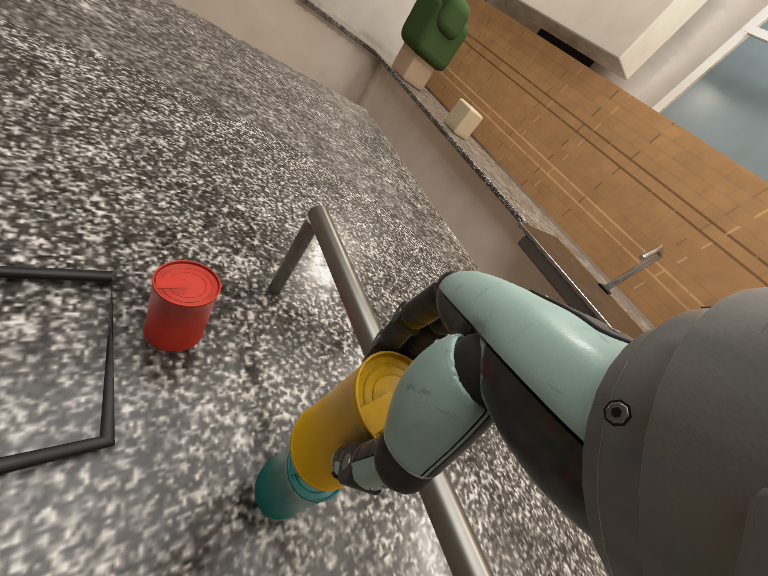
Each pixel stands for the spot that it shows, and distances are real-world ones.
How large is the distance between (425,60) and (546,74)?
1012 mm

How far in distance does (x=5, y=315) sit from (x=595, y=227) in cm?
274.5

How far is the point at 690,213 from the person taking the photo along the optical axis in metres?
1.84

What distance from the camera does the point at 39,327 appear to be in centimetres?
28.0

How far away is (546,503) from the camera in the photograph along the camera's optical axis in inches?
20.10

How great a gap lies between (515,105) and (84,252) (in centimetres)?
319.2

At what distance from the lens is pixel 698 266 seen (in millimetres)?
1808

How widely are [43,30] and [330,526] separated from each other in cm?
92.1

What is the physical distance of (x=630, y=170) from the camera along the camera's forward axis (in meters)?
2.06

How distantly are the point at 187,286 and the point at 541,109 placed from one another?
3.06 m

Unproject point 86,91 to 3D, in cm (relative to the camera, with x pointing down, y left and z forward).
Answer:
(-32.8, 49.6, 49.9)

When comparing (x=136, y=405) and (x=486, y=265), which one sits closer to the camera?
(x=136, y=405)

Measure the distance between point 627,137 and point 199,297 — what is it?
2791mm

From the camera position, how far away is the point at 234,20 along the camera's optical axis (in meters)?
2.36

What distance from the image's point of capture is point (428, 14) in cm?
235.2

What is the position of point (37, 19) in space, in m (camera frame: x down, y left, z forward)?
(-0.485, 0.625, 0.540)

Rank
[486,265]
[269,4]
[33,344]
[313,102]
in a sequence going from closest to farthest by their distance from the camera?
[33,344]
[313,102]
[486,265]
[269,4]

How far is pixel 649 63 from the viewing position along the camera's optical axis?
2.30 metres

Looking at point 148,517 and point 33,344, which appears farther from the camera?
point 33,344

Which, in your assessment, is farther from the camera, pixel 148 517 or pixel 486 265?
pixel 486 265

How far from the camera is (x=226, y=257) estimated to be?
0.45 metres

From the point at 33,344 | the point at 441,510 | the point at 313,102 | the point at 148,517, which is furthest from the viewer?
the point at 313,102

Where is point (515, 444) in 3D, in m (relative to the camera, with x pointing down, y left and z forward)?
(0.034, -0.029, 0.065)
